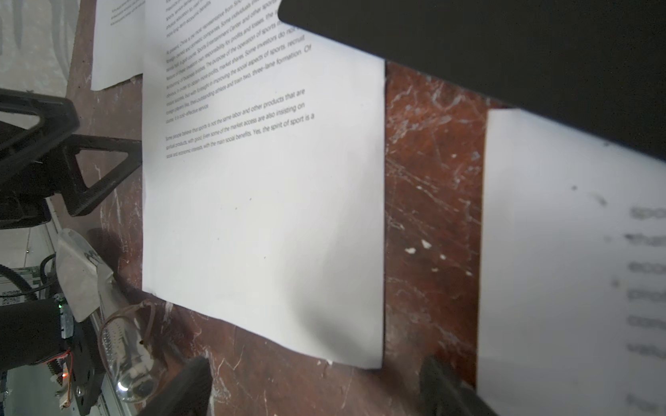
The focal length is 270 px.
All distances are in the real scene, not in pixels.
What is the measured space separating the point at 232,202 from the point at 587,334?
156mm

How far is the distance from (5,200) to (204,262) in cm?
13.2

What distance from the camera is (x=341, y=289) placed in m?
0.117

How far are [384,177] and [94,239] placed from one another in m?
0.342

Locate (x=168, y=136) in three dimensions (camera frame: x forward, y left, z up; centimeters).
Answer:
(20.3, 12.9, 5.2)

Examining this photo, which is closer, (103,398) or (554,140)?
(554,140)

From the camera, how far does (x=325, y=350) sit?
4.72 inches

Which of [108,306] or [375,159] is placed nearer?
[375,159]

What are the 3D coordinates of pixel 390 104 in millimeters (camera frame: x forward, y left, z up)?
(109, -22, 38)

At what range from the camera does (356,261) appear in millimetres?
114

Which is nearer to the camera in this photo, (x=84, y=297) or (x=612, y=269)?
(x=612, y=269)

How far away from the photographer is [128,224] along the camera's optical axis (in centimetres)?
23.9

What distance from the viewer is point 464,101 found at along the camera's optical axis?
0.314 feet

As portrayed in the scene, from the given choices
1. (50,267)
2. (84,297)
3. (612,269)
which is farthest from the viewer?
(50,267)

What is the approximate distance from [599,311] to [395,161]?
70 mm

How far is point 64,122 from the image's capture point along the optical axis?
13.3 cm

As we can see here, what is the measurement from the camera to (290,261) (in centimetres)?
13.3

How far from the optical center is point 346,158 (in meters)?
0.118

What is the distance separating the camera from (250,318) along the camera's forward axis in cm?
14.6

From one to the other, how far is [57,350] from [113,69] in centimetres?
28.9

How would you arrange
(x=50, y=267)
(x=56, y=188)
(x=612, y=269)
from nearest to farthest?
(x=612, y=269)
(x=56, y=188)
(x=50, y=267)

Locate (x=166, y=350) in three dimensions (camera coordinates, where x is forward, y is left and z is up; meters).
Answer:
(0.193, 0.127, -0.101)

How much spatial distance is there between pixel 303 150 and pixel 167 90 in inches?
5.99
